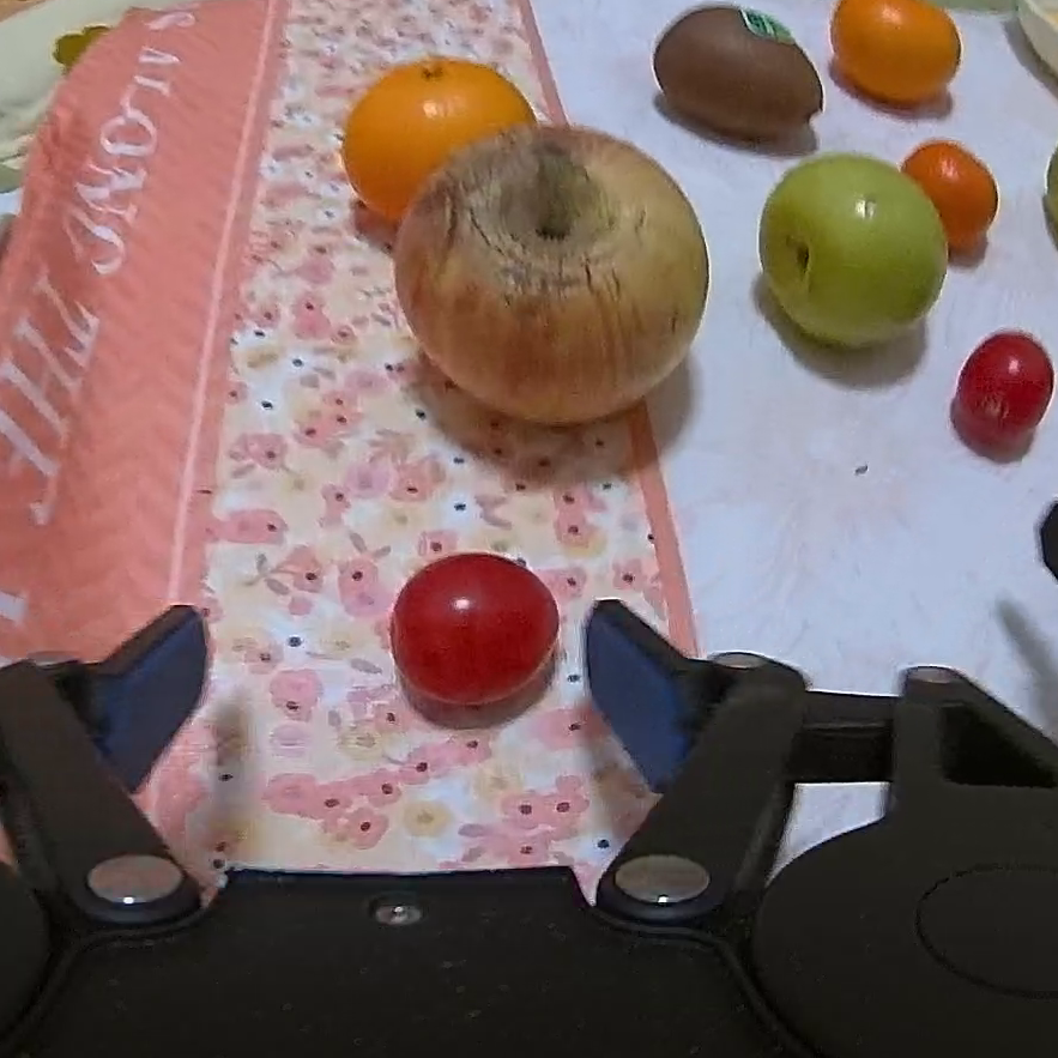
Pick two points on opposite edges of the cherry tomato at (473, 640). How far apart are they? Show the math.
Physical span ≈ 3.3 cm
Edge pixels: (390, 640), (557, 640)
Span in pixels = 557 - 390 = 167 px
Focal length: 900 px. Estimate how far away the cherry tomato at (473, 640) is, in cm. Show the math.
Depth = focal length × physical span / span in pixels = 900 × 3.3 / 167 = 17.8 cm
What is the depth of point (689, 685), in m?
0.107
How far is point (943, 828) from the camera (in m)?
0.061
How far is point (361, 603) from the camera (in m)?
0.197
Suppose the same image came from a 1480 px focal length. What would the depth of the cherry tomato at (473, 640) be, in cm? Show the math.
Depth = focal length × physical span / span in pixels = 1480 × 3.3 / 167 = 29.2 cm
